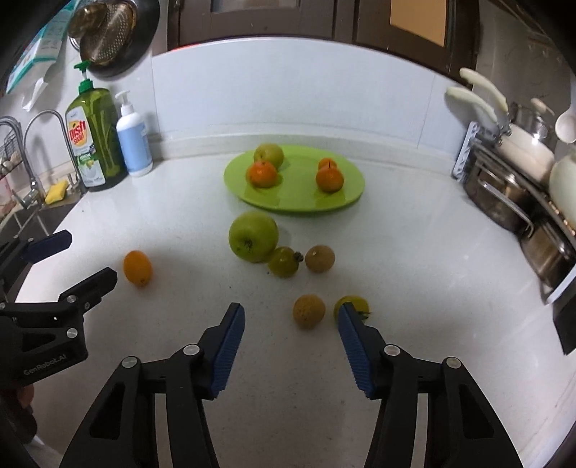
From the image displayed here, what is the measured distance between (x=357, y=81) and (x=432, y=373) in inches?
18.38

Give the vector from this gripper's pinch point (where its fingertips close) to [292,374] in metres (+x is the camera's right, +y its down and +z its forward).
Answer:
(0.000, 0.061, 0.022)

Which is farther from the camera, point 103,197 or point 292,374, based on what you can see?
point 103,197

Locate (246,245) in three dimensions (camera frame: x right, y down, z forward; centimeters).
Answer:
(-4.2, -0.2, 20.5)

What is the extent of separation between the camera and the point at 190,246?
23.9cm

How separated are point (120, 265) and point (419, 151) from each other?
1.977 ft

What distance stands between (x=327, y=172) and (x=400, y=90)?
28.3 centimetres

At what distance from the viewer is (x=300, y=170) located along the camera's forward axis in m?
0.37

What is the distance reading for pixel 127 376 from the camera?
0.05m

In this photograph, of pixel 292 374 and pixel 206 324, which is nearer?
pixel 292 374

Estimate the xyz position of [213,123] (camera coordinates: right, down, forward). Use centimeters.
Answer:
(-16.0, -25.8, 38.9)

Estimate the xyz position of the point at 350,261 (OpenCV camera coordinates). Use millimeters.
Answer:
(65, 15, 236)

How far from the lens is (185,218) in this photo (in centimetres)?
27.4

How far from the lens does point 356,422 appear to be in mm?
122

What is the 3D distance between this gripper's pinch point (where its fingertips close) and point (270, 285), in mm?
83

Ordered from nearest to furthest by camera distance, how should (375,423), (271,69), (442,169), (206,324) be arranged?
1. (375,423)
2. (206,324)
3. (271,69)
4. (442,169)

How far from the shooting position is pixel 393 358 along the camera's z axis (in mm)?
68

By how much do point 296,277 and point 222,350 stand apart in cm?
14.4

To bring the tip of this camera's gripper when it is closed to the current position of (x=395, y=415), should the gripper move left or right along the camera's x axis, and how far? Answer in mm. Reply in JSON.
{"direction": "right", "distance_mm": 28}

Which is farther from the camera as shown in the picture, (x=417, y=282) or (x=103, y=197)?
(x=103, y=197)

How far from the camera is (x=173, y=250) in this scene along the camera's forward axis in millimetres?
233

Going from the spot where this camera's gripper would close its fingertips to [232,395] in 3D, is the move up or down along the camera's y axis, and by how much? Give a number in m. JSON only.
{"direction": "down", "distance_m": 0.074}

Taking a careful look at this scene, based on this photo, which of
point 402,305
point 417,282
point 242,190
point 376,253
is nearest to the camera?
point 402,305

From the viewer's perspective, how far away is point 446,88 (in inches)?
12.00

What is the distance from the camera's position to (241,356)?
0.520 feet

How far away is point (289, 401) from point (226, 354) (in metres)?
0.09

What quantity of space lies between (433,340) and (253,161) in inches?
13.94
